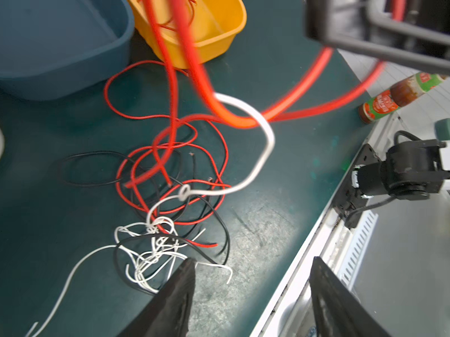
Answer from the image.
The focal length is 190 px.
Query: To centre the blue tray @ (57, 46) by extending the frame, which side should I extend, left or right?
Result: left
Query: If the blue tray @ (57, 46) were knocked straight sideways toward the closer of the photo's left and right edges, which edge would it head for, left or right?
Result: left
